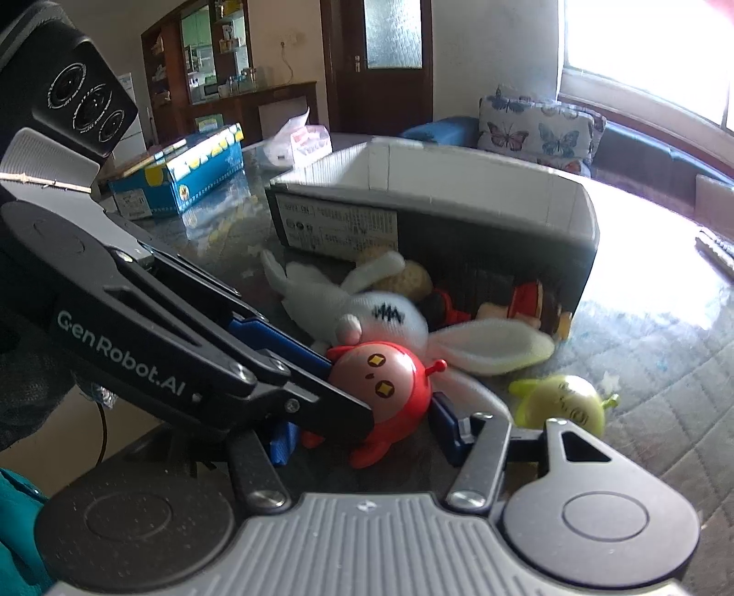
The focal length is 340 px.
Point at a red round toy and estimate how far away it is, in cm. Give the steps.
Pixel: (380, 373)
Opposite edges: (379, 342), (404, 437)
Apparent size = sqrt((404 - 379)**2 + (437 - 342)**2) = 98 px
Physical size ~ 4.0 cm
Depth = focal length * physical size / apparent size = 340 * 4.0 / 98 = 13.9 cm
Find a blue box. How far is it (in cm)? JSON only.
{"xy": [169, 180], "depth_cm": 40.4}
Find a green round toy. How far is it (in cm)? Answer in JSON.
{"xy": [559, 396], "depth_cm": 13.6}
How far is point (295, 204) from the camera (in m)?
0.279
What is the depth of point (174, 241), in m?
0.377
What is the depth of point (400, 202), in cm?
23.2
